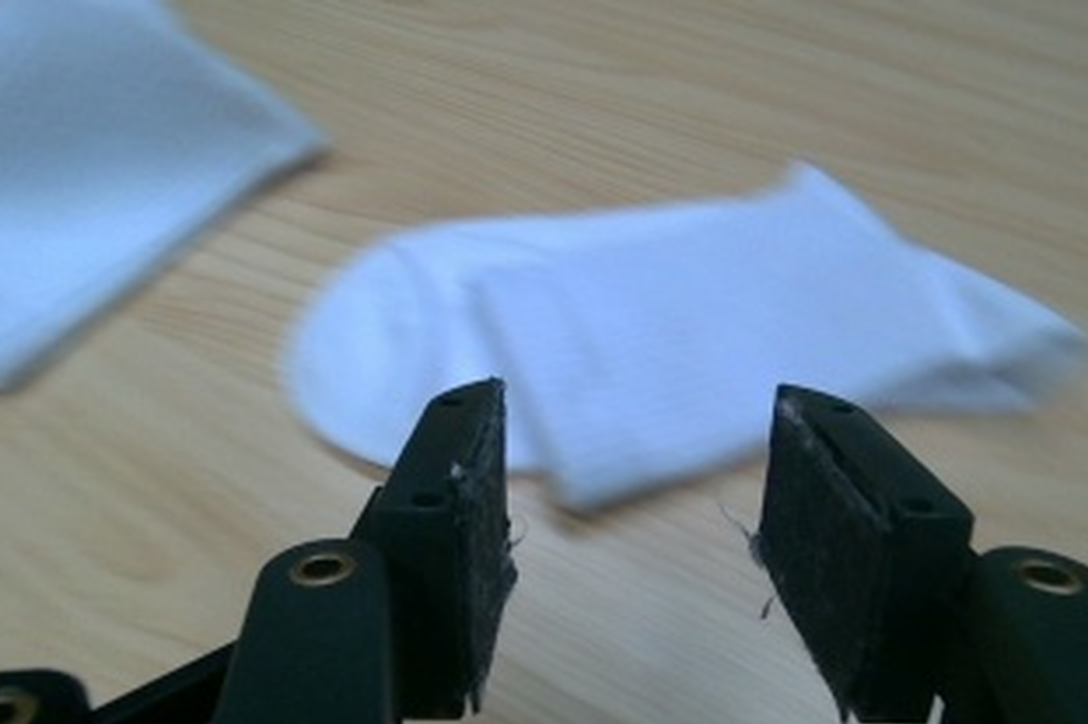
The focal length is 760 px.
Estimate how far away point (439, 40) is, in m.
0.29
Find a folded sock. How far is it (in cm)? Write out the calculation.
Location: (676, 351)
Edge pixels: (295, 402), (1006, 287)
Apparent size = sqrt((1006 - 295)^2 + (402 - 287)^2) = 720 px
True size: about 17.7 cm
Depth = focal length * true size / apparent size = 760 * 17.7 / 720 = 18.7 cm
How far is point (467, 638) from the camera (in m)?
0.08
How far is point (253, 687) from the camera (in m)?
0.06
